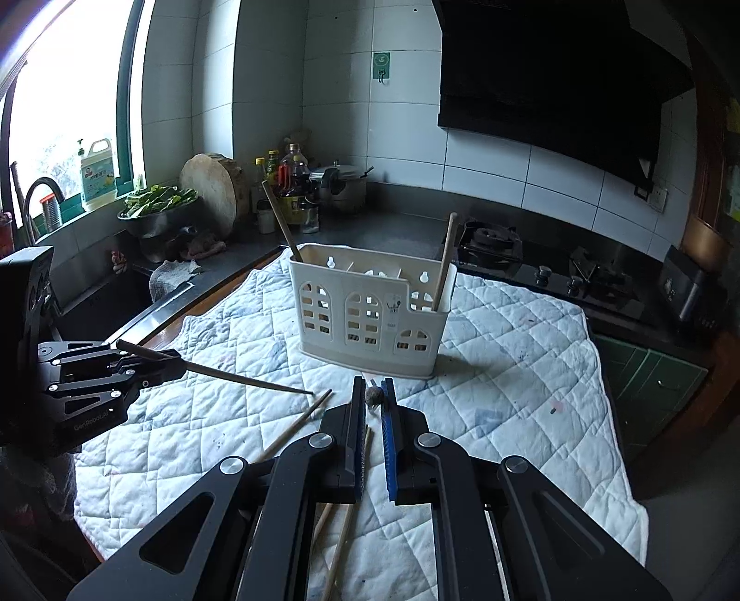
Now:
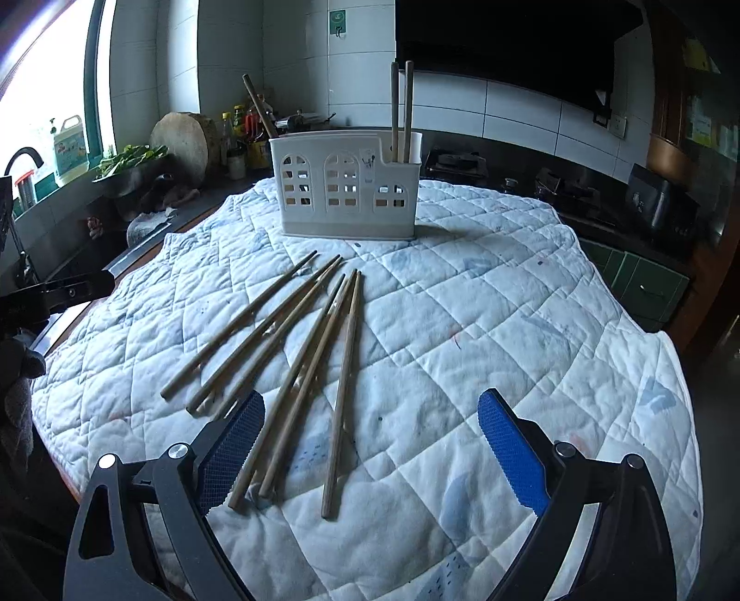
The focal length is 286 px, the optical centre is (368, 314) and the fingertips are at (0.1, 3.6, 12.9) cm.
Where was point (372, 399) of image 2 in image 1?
[360, 566]
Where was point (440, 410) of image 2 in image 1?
[412, 581]
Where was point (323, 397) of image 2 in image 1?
[322, 558]
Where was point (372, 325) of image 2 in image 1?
[372, 494]
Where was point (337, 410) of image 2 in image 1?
[331, 570]
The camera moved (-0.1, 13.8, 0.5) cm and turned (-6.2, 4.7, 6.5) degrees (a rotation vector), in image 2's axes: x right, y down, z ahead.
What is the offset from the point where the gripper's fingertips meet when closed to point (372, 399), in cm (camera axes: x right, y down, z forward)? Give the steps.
In image 1: (360, 566)
Lens distortion: too large to triangulate
Estimated depth: about 19.1 cm
Right of the camera = (x - centre x) * depth / focal length = (372 - 368) * 19.1 / 286 = 0.3 cm
Down from the camera = (y - centre y) * depth / focal length = (399 - 314) * 19.1 / 286 = 5.7 cm
From the fingertips = (right, down, depth) - fingertips = (0.3, 5.7, 19.1) - (0.1, 3.6, 12.9) = (0.2, 2.1, 6.2) cm
If I closed now, would that point be between the fingertips? no
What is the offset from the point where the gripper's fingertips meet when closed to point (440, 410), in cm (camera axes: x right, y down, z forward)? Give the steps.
In image 1: (412, 581)
Lens distortion: too large to triangulate
Estimated depth: about 18.3 cm
Right of the camera: about 4.9 cm
Down from the camera: about 6.5 cm
From the fingertips = (right, down, depth) - fingertips = (4.9, 6.5, 18.3) - (0.1, 3.6, 12.9) = (4.8, 2.9, 5.4) cm
If I closed now, would that point be between the fingertips? no
